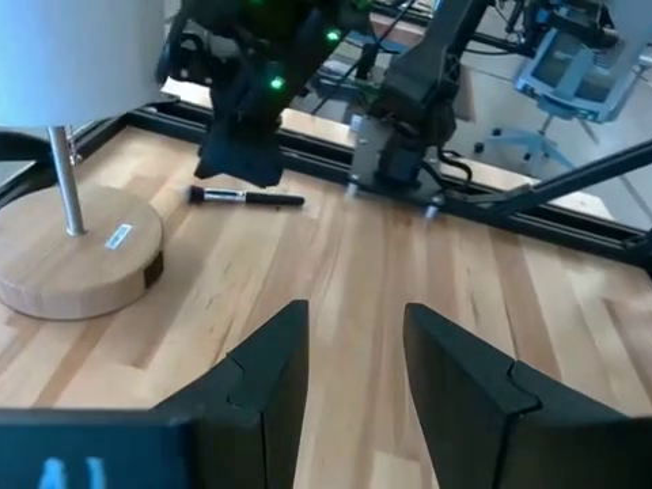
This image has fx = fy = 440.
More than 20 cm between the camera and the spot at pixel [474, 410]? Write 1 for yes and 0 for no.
0
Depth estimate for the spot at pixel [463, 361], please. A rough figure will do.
I'd say 7 cm.
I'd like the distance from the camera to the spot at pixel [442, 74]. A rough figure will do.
Around 48 cm.
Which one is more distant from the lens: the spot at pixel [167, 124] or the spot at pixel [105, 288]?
The spot at pixel [167, 124] is farther.
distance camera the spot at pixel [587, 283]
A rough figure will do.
About 54 cm from the camera.
